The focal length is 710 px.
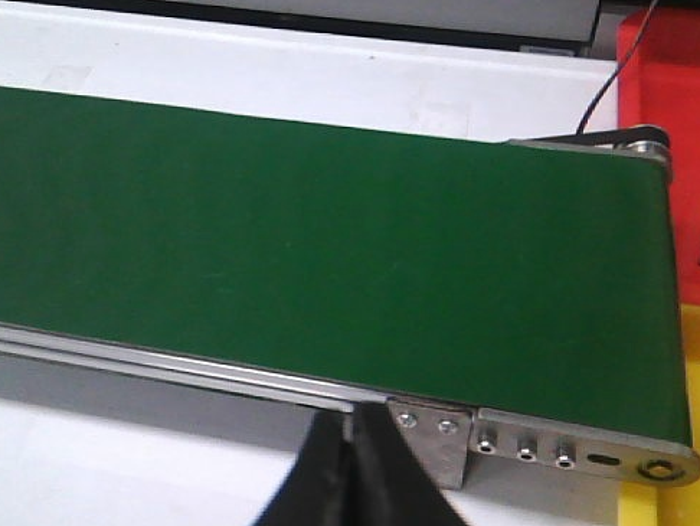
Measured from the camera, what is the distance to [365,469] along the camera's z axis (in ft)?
0.299

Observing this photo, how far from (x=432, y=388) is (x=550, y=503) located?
0.297ft

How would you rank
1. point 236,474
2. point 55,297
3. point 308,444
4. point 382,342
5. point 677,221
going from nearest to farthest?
point 308,444 < point 382,342 < point 55,297 < point 236,474 < point 677,221

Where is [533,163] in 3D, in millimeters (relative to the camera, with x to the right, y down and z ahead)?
(89, -48, 346)

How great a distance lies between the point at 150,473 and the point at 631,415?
21.0 centimetres

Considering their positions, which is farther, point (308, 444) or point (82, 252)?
point (82, 252)

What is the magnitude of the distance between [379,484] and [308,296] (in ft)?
0.704

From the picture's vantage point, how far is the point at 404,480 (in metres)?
0.088

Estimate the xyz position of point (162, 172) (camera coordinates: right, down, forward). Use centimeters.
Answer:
(-9.3, -4.5, 35.2)

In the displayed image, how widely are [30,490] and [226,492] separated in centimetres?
9.0

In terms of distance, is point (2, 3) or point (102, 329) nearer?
point (102, 329)

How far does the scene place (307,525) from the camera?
3.08 inches

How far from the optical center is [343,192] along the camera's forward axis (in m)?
0.338

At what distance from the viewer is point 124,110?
0.383 m

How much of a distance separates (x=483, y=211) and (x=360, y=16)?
275 mm

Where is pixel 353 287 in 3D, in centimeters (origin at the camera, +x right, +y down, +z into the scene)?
(0.2, 1.0, 30.2)

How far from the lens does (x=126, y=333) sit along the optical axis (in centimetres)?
29.1

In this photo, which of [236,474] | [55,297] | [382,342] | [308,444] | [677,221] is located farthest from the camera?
[677,221]

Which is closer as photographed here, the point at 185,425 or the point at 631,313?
the point at 631,313

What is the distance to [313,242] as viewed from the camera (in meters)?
0.319

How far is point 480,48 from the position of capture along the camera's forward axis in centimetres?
53.7

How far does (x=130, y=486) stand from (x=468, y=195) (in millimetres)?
206

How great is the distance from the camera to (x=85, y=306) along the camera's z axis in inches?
11.86
